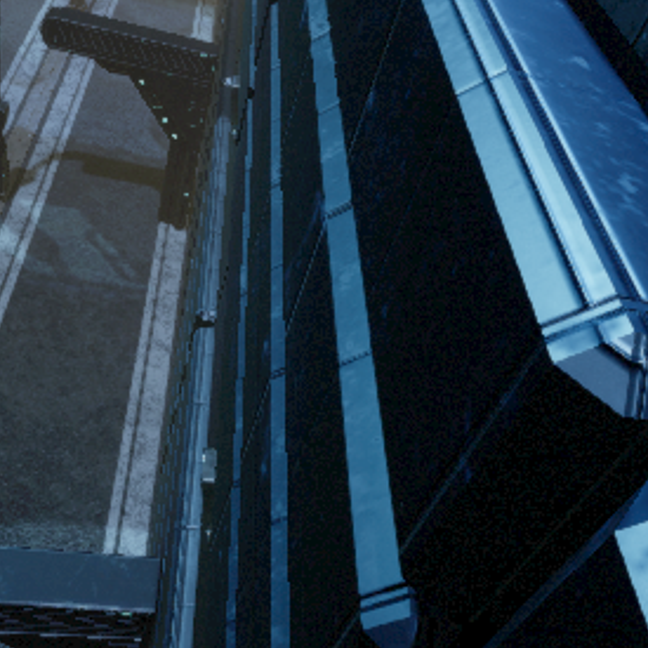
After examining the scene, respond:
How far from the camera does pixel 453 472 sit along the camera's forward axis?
1407 mm

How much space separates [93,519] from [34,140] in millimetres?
11565

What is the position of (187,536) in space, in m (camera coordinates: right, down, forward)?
(-1.28, 1.98, 7.24)

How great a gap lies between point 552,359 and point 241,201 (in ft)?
17.1

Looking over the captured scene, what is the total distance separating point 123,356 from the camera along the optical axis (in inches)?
635

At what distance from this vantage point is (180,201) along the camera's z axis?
61.6ft

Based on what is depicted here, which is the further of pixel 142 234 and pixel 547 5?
pixel 142 234

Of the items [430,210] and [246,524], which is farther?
[246,524]

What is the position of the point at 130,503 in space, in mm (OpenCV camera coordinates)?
(-3482, 3205, 13873)

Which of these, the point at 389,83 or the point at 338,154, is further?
the point at 338,154

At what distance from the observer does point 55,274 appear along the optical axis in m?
17.2

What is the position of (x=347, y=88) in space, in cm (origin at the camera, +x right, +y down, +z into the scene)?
(9, -90, 283)

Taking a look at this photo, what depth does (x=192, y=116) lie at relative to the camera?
17.1m

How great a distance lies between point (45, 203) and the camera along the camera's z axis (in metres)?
18.8

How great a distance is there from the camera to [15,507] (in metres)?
13.2

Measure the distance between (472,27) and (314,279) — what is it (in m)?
1.25

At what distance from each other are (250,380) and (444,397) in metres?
2.64

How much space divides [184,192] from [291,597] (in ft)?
55.5

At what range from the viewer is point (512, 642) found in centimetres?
112

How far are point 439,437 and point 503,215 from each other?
452mm

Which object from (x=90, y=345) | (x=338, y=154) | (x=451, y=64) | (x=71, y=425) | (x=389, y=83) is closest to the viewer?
(x=451, y=64)

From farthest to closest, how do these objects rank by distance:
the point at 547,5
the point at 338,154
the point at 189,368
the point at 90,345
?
the point at 90,345, the point at 189,368, the point at 338,154, the point at 547,5

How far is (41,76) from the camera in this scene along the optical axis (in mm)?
22563
